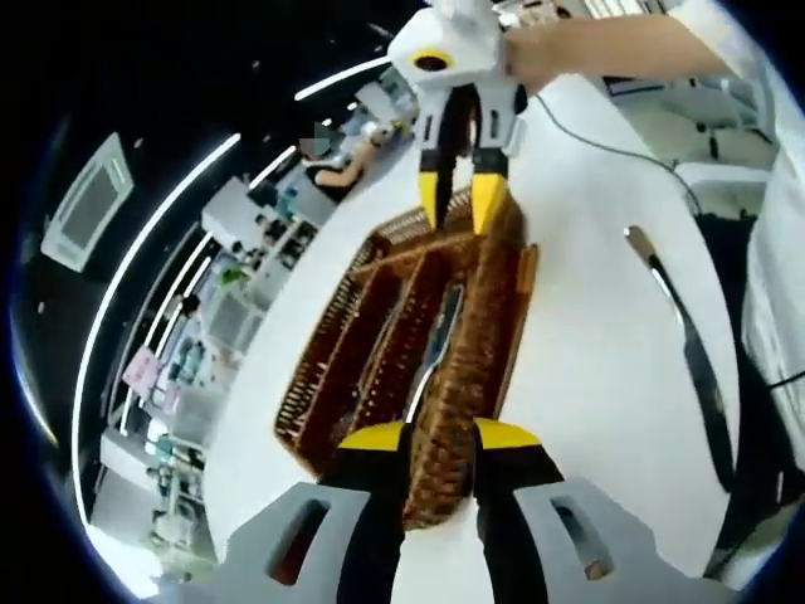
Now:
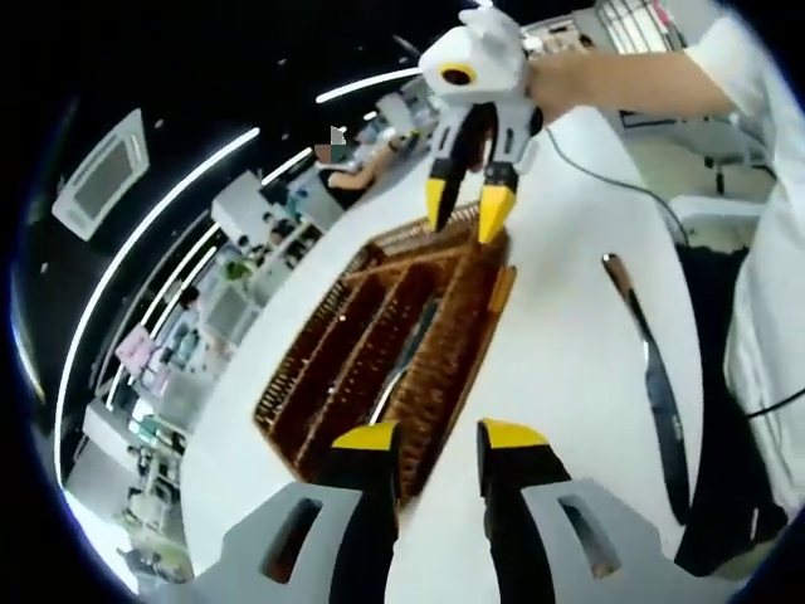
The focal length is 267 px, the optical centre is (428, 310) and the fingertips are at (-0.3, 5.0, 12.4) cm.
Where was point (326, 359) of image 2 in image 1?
[346, 361]
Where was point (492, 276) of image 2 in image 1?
[514, 256]
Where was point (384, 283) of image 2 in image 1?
[399, 274]
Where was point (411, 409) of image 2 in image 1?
[455, 409]
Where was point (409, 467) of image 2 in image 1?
[456, 469]
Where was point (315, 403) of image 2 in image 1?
[339, 409]
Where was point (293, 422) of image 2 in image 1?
[319, 432]
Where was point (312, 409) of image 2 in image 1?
[337, 416]
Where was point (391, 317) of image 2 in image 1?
[412, 310]
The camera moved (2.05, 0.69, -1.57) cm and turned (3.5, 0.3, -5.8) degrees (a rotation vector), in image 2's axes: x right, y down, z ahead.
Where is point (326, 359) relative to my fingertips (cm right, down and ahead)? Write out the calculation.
Match in image 1: (346, 361)
Lens distortion: too large to triangulate
Depth ≈ 29.8 cm
Right of the camera ≈ -12.2 cm
Down from the camera ≈ 5.8 cm
From the fingertips = (right, down, depth) − fingertips = (-12.2, 5.8, 29.8) − (-0.3, 5.0, 12.4) = (-11.9, 0.8, 17.4) cm
Is that point where the fingertips would close? no
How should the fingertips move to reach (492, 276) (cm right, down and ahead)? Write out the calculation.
Match in image 1: (514, 256)
Lens distortion: too large to triangulate
Depth ≈ 26.4 cm
Right of the camera ≈ 6.5 cm
Down from the camera ≈ -3.5 cm
From the fingertips = (right, down, depth) − fingertips = (6.5, -3.5, 26.4) − (-0.3, 5.0, 12.4) = (6.8, -8.5, 14.0) cm
Is that point where the fingertips would close? no
